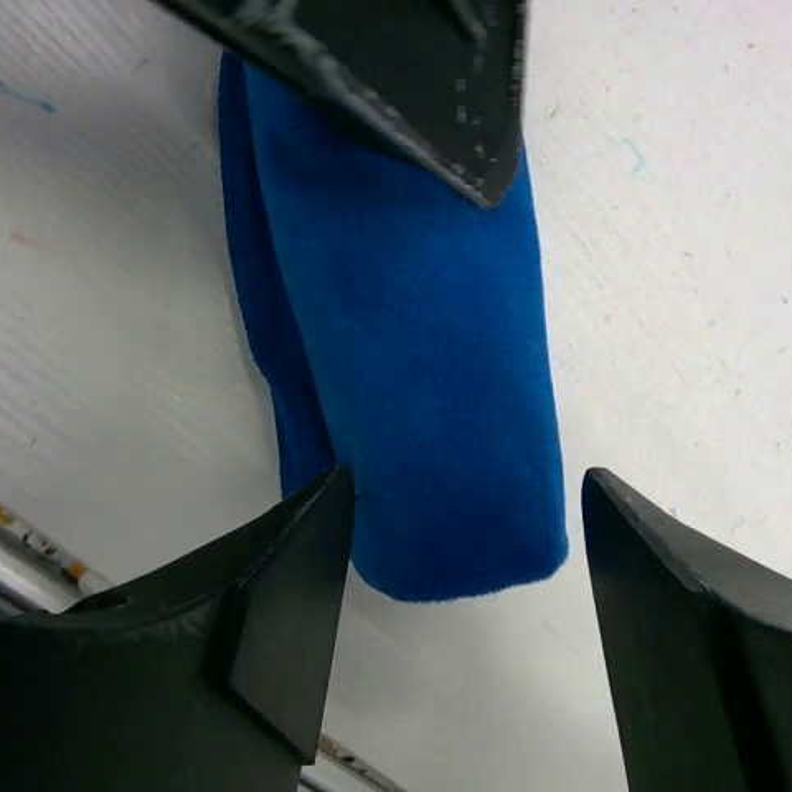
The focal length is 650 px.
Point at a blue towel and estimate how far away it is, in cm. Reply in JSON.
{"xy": [391, 304], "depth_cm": 14.7}
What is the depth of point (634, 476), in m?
0.254
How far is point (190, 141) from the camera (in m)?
0.184
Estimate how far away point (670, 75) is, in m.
0.252
